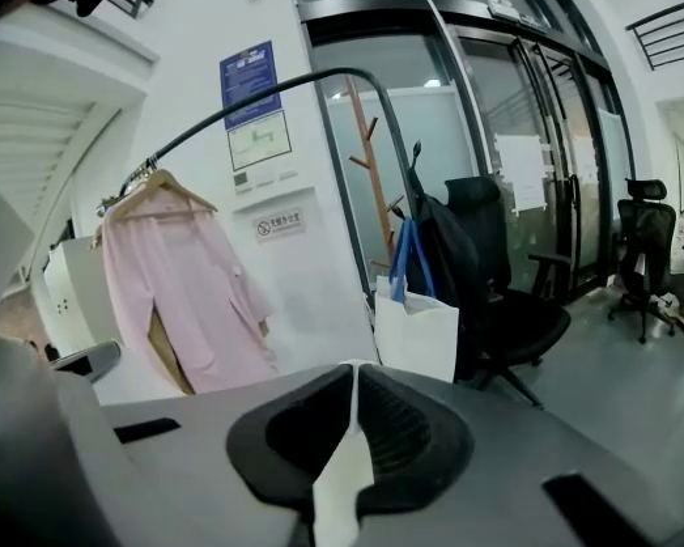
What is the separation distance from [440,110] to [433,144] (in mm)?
260

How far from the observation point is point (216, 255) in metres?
0.69

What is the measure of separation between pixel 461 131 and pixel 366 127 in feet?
2.92

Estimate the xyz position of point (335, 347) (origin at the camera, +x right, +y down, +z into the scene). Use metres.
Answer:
(-0.040, 0.419, 1.090)

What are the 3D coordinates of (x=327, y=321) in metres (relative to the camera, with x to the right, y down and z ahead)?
(-0.078, 0.256, 1.050)

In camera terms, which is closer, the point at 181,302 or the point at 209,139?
the point at 181,302

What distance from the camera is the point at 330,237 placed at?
92.1 cm

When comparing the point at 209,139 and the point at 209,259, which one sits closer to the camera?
the point at 209,259

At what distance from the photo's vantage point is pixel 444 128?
1.02 m

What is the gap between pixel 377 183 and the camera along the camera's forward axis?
708mm

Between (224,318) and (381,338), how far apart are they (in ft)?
1.80

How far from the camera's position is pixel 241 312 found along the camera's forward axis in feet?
2.44

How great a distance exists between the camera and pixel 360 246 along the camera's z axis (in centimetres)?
125.3

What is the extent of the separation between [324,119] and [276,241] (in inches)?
31.55

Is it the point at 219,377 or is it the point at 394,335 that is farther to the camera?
the point at 219,377

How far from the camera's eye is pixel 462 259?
1.217ft

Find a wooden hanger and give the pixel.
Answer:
(158, 193)

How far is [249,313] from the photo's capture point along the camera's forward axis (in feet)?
2.57
